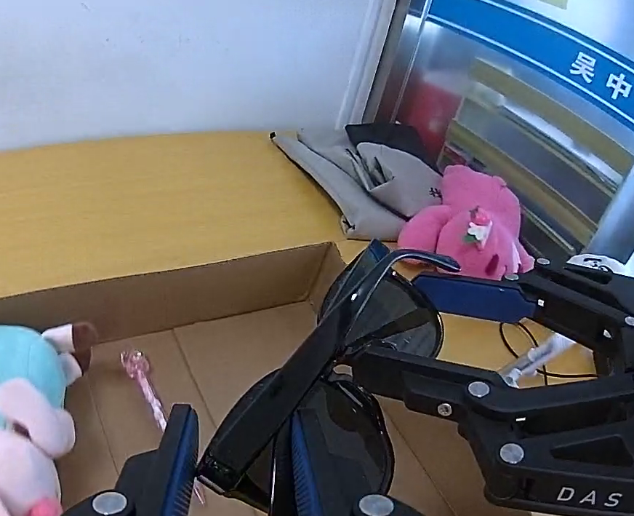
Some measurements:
> How far is the surface at (476, 235) to the yellow wooden table at (22, 218)? (in millimeters)
587 mm
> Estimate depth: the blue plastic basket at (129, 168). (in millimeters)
I can't find the blue plastic basket in this picture.
> Between the surface at (304, 239) and the open cardboard box at (108, 291), which is further from where the shot was taken?
the surface at (304, 239)
> Point to a pink pen, then give the depth in millimeters.
(145, 378), 360 mm
> Can you see a pink plush toy?
yes
